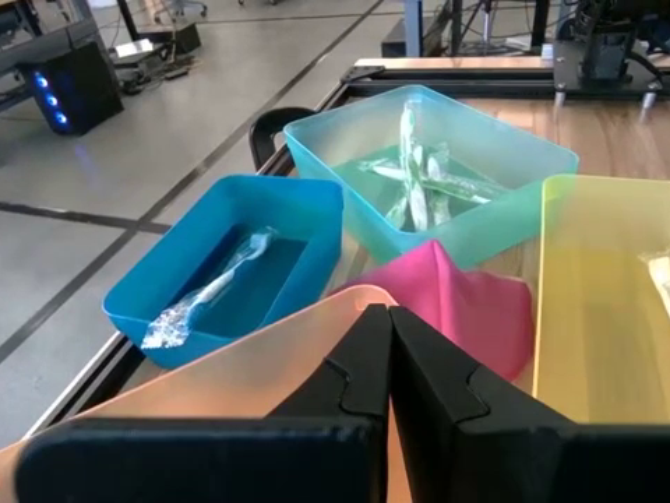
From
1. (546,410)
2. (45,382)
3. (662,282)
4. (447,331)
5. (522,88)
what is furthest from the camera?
(45,382)

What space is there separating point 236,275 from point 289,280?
7.4cm

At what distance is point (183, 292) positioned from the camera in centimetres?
38.8

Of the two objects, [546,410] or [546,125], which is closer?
[546,410]

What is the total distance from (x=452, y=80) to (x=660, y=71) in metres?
0.28

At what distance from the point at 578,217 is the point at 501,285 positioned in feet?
0.34

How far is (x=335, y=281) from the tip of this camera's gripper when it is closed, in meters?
0.29

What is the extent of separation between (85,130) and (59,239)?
4.890 ft

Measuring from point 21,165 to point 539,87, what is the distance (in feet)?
10.64

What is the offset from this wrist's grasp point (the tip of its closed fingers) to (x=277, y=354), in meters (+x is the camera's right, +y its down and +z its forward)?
(-0.049, 0.045, 0.177)

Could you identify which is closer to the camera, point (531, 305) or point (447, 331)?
point (447, 331)

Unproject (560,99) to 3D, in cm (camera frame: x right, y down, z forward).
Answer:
(30.7, -20.6, 60.5)

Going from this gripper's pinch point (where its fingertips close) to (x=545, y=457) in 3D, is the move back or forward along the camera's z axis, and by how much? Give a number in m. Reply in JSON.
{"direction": "back", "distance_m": 0.072}

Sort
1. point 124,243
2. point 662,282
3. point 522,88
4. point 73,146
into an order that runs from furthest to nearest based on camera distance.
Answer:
point 73,146 > point 124,243 > point 522,88 > point 662,282

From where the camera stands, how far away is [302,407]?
6.1cm

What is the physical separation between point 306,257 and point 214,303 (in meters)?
0.07

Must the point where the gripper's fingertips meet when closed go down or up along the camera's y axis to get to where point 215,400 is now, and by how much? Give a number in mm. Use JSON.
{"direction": "down", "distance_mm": 73}

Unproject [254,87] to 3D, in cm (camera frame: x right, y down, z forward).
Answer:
(-61.5, -126.0, 348.9)

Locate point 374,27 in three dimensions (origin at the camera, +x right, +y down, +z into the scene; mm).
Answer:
(390, -2188, 4402)

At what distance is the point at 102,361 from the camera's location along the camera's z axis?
0.34 metres

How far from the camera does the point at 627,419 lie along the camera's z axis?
0.27m

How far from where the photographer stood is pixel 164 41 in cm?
421.3

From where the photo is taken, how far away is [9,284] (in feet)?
6.29

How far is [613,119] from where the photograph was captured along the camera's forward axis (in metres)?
0.56

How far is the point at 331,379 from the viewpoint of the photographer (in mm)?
69

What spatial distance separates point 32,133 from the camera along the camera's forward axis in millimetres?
3330

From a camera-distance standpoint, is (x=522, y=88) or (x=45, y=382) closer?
(x=522, y=88)
